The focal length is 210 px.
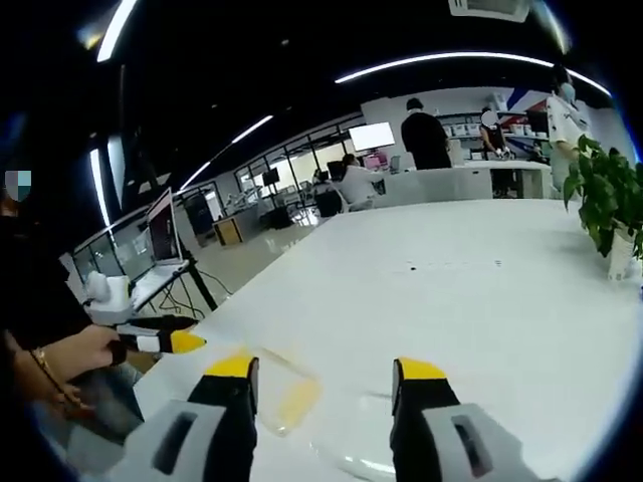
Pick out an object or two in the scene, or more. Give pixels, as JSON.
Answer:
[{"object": "potted plant", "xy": [606, 197]}]

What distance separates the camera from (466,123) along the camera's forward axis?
2.914m

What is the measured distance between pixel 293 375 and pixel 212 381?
242 mm

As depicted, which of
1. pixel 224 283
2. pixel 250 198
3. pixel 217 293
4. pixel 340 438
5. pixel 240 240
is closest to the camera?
pixel 340 438

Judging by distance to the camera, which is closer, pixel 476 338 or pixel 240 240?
pixel 476 338

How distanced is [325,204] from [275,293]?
12.851 feet

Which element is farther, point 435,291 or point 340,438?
point 435,291

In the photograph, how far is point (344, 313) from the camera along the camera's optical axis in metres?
0.389

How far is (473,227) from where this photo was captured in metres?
0.537

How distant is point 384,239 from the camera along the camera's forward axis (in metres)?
0.661

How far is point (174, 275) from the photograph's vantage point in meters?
0.514

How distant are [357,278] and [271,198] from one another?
4885 millimetres

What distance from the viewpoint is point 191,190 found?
4709mm

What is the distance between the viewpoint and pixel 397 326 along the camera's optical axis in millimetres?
315

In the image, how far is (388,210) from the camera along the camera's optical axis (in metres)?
0.970

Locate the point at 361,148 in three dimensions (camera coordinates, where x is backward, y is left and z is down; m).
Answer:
(-2.524, -0.519, -1.466)

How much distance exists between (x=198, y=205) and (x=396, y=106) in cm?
549.2

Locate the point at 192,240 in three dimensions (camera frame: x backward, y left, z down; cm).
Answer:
(-495.6, 350.4, -47.4)
